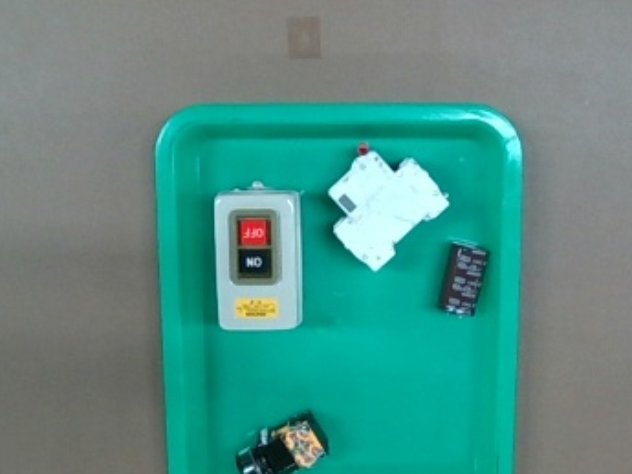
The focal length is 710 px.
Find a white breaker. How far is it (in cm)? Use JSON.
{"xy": [389, 207], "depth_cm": 50.5}
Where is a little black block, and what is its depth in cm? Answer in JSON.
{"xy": [466, 277], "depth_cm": 52.0}
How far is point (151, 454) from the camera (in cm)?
57.0
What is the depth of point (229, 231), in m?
0.489
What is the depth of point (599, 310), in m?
0.552
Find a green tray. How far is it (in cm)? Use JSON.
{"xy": [178, 416], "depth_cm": 53.3}
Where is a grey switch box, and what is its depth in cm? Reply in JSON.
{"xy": [257, 262], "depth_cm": 49.3}
